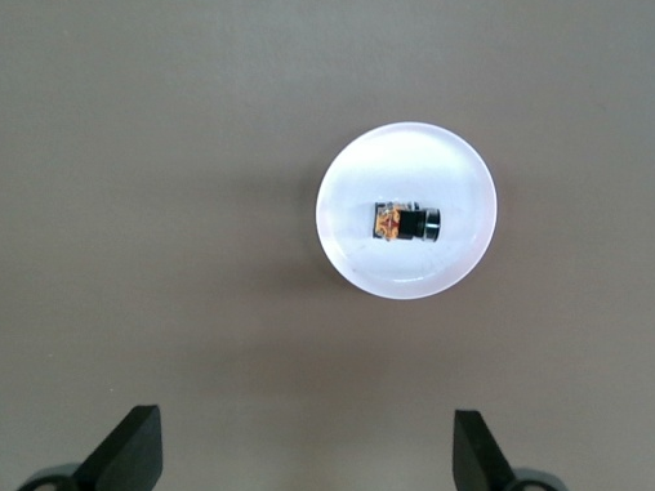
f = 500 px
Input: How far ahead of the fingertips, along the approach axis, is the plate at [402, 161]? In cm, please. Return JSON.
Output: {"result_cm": 35.9}
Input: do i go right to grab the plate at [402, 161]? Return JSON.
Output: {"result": true}
